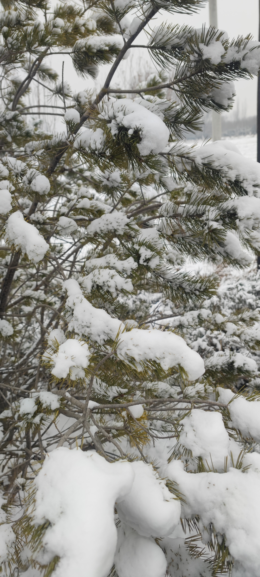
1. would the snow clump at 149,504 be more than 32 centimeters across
nope
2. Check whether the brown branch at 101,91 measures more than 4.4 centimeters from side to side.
nope
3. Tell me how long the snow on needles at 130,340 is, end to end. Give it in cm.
32.3 centimeters
